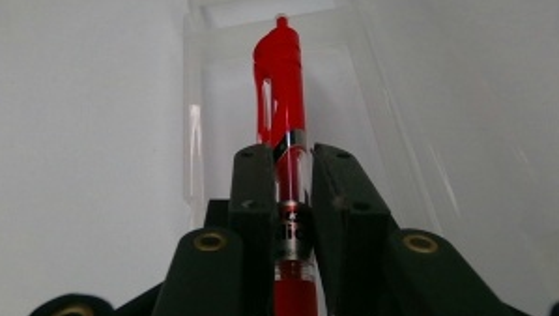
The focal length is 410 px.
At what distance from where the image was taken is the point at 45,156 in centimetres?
16.3

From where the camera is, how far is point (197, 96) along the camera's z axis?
0.567 ft

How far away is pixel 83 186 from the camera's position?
0.15m

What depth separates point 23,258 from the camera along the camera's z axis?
5.59 inches

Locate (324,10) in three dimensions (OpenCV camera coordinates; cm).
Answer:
(2.1, -6.9, 19.1)

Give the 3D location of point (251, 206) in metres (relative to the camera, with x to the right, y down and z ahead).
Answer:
(-0.006, 0.009, 0.077)

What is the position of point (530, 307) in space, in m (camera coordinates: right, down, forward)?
(0.073, 0.044, 0.126)

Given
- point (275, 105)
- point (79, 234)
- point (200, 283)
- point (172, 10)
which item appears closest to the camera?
point (200, 283)

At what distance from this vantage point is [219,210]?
0.293 ft

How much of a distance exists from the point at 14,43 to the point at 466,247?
22.6 centimetres

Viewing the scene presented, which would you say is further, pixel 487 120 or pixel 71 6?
pixel 71 6

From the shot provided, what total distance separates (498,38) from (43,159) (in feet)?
0.65

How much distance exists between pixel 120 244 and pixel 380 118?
0.11 meters

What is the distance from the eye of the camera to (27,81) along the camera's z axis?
0.18 metres

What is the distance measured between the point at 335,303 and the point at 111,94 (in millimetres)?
143

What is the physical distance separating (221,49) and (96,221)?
0.304 feet

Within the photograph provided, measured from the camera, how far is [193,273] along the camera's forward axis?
6.3 centimetres

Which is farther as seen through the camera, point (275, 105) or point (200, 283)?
point (275, 105)

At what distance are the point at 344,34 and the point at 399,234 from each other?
0.424 feet

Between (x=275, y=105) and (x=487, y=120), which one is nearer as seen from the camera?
(x=275, y=105)

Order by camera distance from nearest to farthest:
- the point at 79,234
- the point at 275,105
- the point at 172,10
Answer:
the point at 275,105 → the point at 79,234 → the point at 172,10

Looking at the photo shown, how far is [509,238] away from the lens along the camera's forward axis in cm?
13.6

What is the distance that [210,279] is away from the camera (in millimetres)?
62
